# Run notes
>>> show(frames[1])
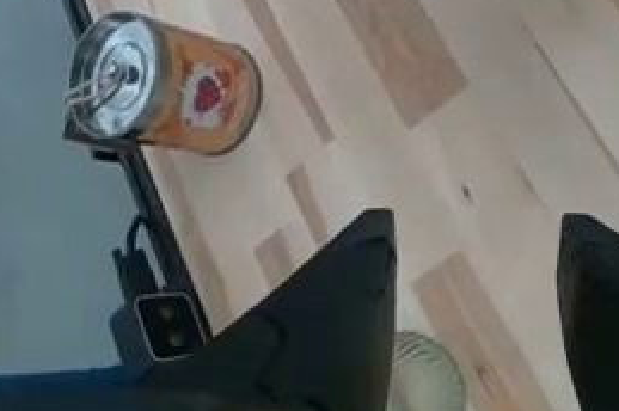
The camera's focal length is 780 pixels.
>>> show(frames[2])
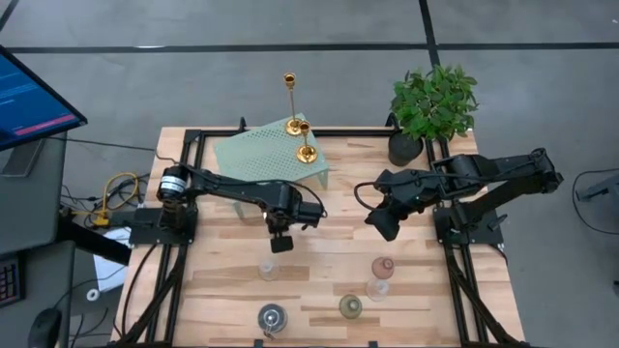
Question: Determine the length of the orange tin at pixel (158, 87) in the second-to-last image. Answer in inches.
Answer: 4.5

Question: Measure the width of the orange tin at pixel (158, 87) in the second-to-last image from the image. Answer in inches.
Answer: 2.8

